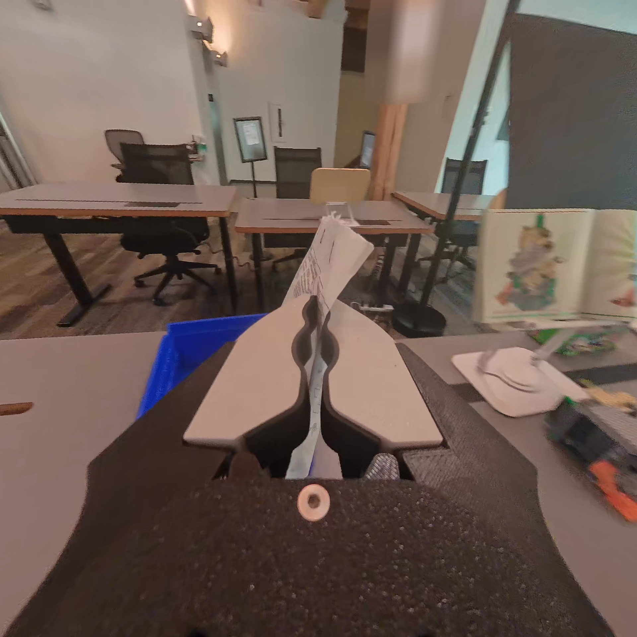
pixel column 39, row 240 camera distance: 2.90 m
distance from pixel column 484, row 327 to pixel column 263, row 377: 2.27 m
pixel column 211, row 169 or pixel column 263, row 377 in front: pixel column 263, row 377
more distant: pixel column 484, row 327 or pixel column 103, row 128: pixel column 103, row 128
distant one of pixel column 70, row 104, pixel column 386, row 293: pixel column 70, row 104
pixel column 386, row 293 / pixel column 103, row 128 distance: 4.12 m
straight-line distance pixel column 39, row 240 to pixel column 211, row 169: 2.24 m
